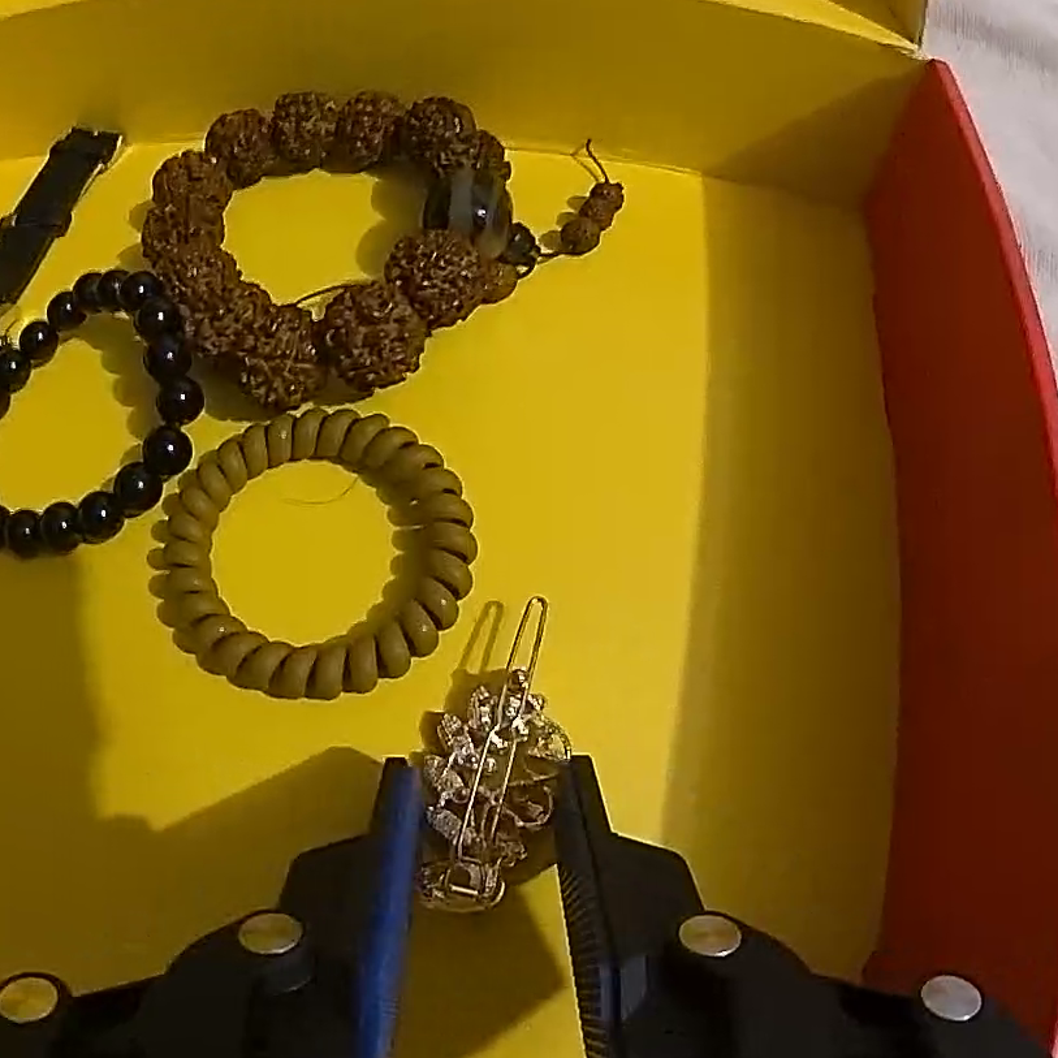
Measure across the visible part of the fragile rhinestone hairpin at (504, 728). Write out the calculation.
Real span ≈ 5.6 cm
Edge pixels: (447, 909), (546, 599)
Span in the image = sqrt((546 - 447)^2 + (909 - 599)^2) = 325 px
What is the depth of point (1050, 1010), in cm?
7.0
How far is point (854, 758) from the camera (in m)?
0.132
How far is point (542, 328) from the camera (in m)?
0.164
